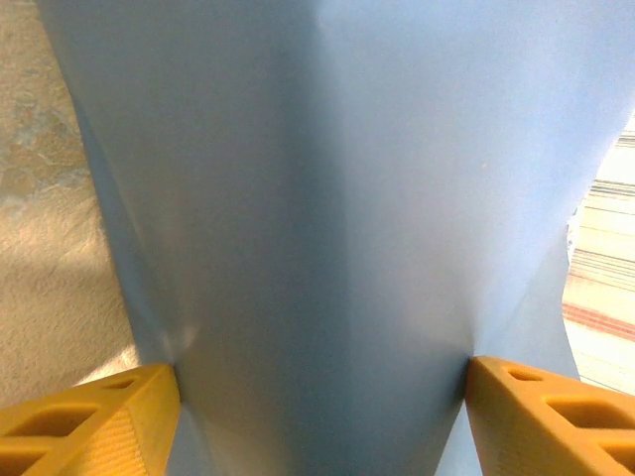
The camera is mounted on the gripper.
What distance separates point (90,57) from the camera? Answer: About 7.4 cm.
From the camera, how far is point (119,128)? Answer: About 7.9 cm.
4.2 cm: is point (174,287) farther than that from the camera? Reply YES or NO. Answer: YES.
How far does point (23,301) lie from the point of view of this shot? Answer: About 8.2 cm.
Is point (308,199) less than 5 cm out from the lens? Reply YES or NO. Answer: NO.
